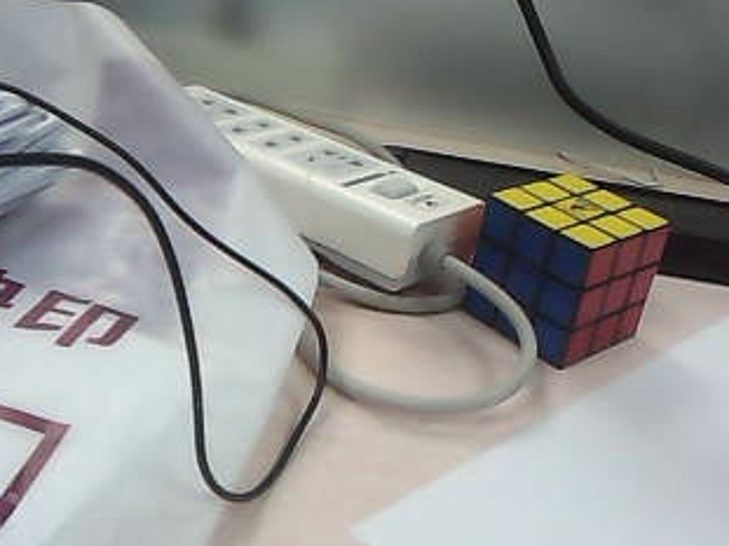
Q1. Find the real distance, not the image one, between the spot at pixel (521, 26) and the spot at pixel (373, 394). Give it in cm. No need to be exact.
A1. 32 cm.

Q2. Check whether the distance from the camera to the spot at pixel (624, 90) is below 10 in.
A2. No.

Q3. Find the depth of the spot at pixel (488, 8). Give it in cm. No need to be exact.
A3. 64 cm.

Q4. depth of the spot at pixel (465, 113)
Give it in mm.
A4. 679 mm.

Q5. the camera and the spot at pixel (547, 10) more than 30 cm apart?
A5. Yes.

